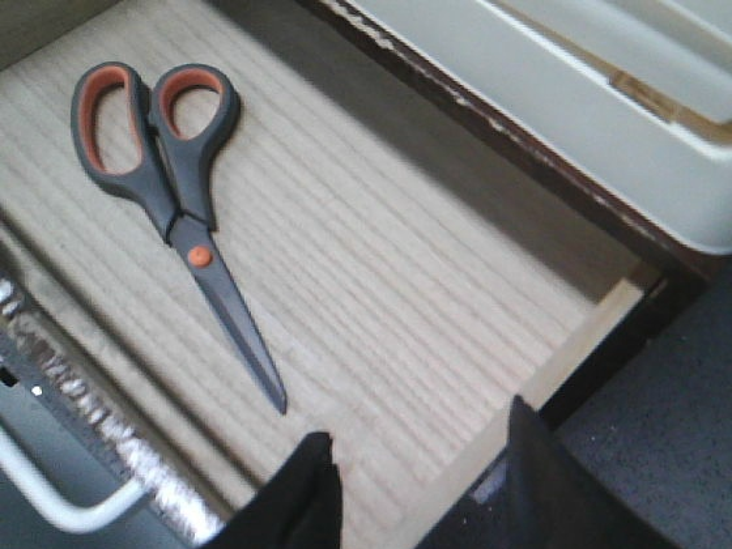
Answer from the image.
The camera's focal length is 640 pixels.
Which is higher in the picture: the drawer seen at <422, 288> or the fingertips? In the picture, the drawer seen at <422, 288> appears higher than the fingertips.
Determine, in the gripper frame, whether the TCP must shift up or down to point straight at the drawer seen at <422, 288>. You'd move down.
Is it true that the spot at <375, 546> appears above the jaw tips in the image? No.
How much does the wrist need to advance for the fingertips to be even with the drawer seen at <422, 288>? 177 millimeters ahead.
